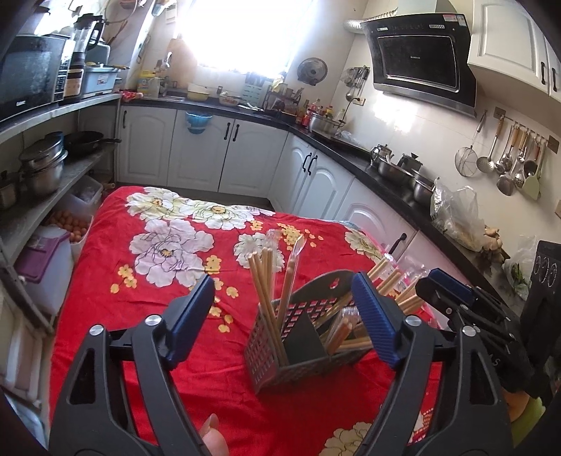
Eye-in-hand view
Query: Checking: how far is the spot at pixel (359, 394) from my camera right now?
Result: That's 23.7 cm.
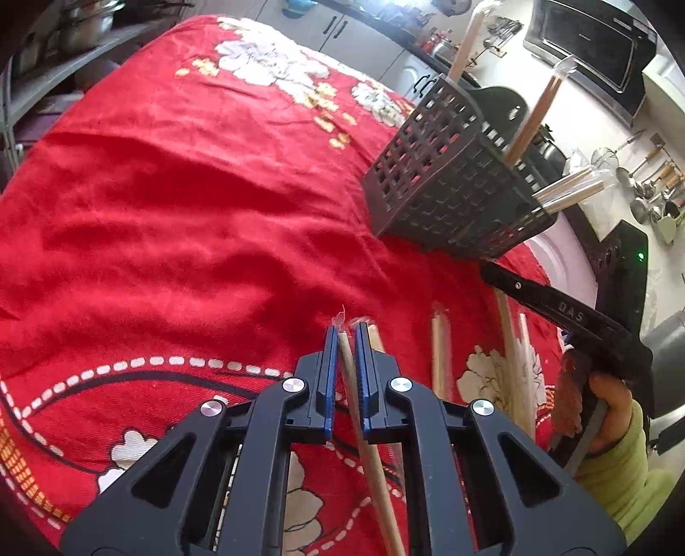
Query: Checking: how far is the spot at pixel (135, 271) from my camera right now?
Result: That's 9.4 cm.
